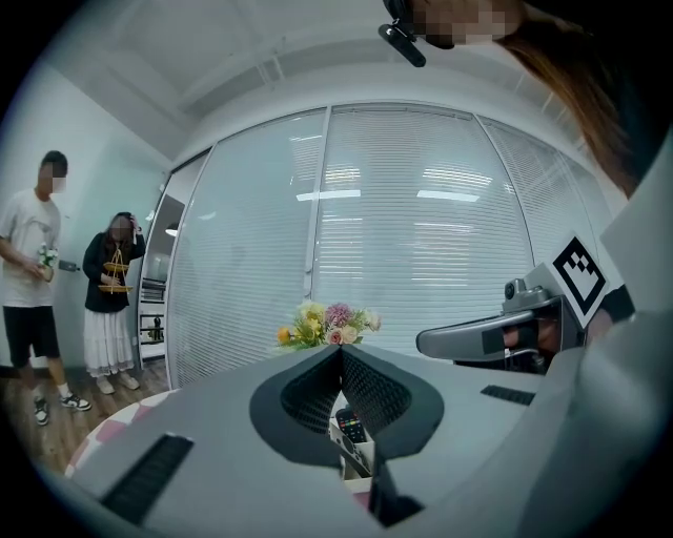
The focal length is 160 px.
When you look at this photo, can you tell me which of the two, point (246,203) or point (280,302), is positioned farther away from the camera that took it?

point (246,203)

Can you see whether point (292,285) or point (461,337) is farther from the camera?

point (292,285)

Please tell me whether point (290,207) or point (427,336) is farther from the camera.

point (290,207)

